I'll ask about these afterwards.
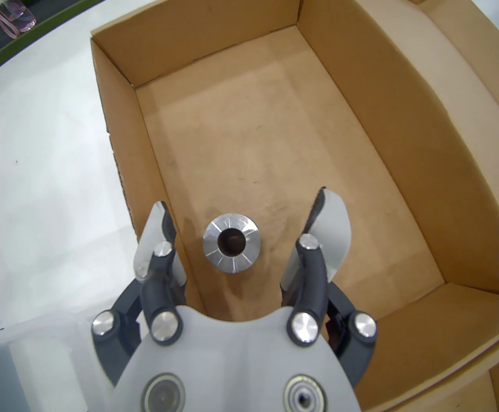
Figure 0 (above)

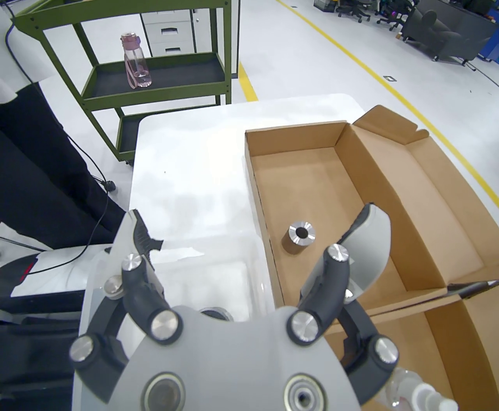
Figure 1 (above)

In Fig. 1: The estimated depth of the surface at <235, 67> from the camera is 179.6 cm.
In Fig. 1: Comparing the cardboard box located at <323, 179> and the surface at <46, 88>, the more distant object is the surface at <46, 88>.
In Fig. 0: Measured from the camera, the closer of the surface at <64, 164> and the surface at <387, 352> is the surface at <387, 352>.
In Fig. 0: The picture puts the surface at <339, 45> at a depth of 16.0 cm.
